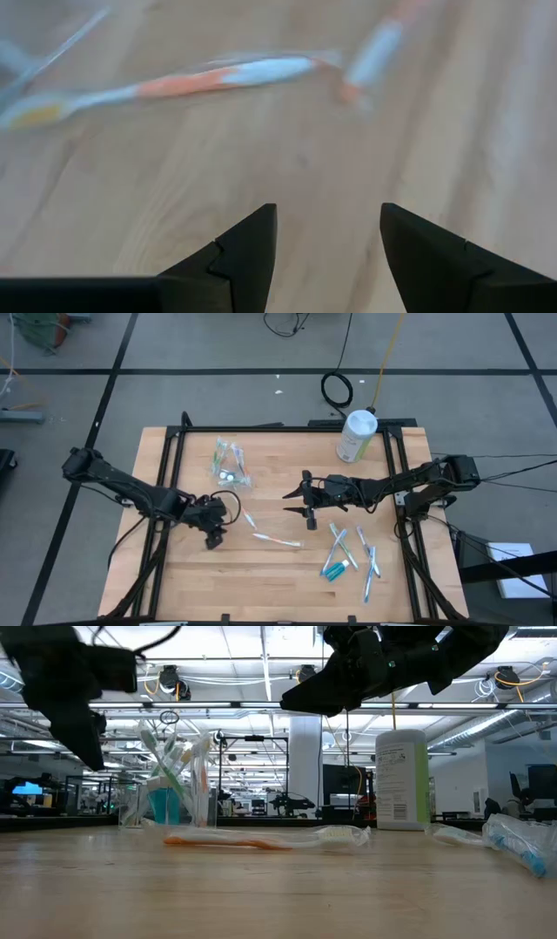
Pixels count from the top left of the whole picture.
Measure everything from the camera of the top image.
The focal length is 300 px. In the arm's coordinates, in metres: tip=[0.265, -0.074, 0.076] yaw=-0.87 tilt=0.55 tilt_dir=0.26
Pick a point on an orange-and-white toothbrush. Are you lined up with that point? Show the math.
Orange-and-white toothbrush: pixel (176, 82)
Where the gripper would land: (285, 210)
Gap right in the picture: about -0.066 m
Gap up in the picture: about 0.075 m
Picture right, in the arm's axes = (cos(yaw), sin(yaw)) = (cos(-0.87), sin(-0.87)) = (0.645, -0.764)
Picture up, in the arm's axes = (-sin(yaw), cos(yaw)) = (0.764, 0.645)
Move = gap right * picture right + gap up * picture up = -0.066 * (0.645, -0.764) + 0.075 * (0.764, 0.645) = (0.015, 0.099) m
Target = tip + move = (0.265, -0.074) + (0.015, 0.099) = (0.280, 0.025) m
Length of the move = sqrt(0.015^2 + 0.099^2) = 0.100 m
Lined up (within 0.02 m)? 0.100 >= 0.02, so no
